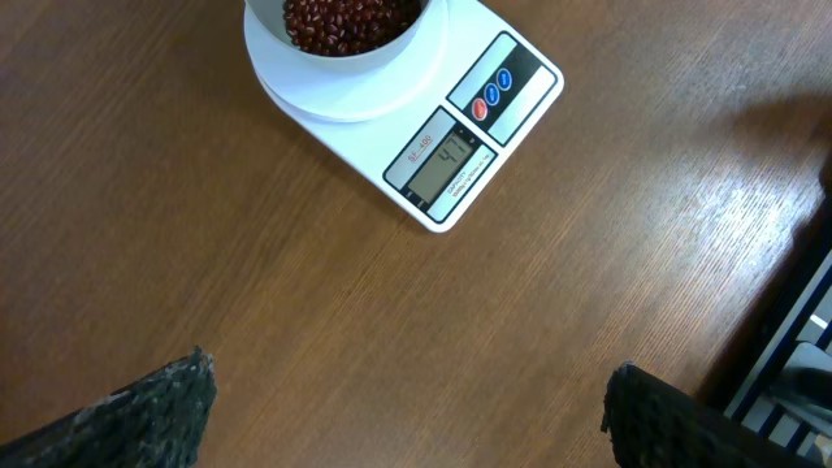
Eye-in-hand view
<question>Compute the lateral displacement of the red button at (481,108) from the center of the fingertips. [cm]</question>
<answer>My estimate is 4.7 centimeters right.</answer>
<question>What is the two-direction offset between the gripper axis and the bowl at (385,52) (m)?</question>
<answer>It's 0.018 meters left and 0.059 meters up in the gripper's frame.</answer>
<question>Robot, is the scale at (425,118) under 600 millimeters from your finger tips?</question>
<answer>yes</answer>
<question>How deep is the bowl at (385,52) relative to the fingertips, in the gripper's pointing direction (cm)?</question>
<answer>Around 20.1 centimeters to go.</answer>
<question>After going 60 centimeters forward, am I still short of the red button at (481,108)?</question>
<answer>no</answer>
